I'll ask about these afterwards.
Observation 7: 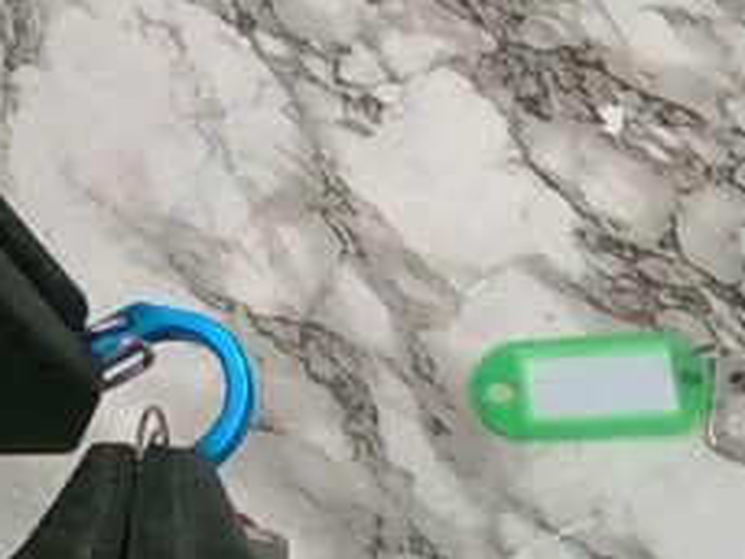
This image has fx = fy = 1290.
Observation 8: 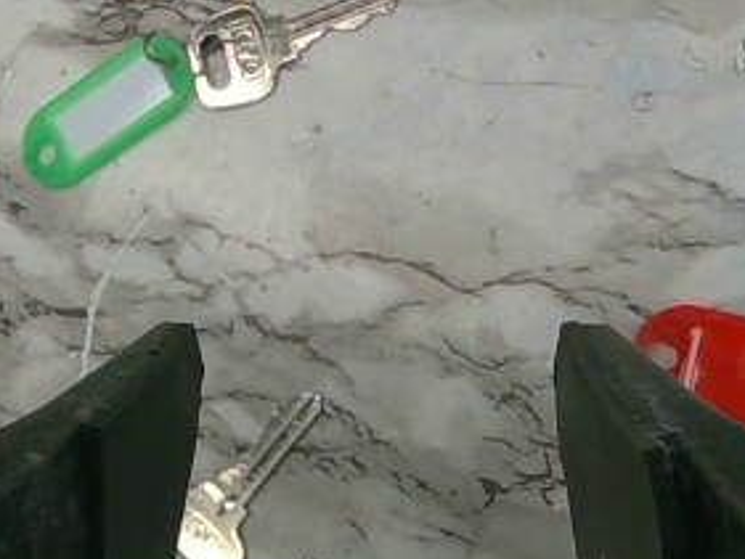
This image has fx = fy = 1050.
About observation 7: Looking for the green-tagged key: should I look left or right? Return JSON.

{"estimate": "right"}

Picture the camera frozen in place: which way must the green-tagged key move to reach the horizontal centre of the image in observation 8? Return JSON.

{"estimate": "right"}

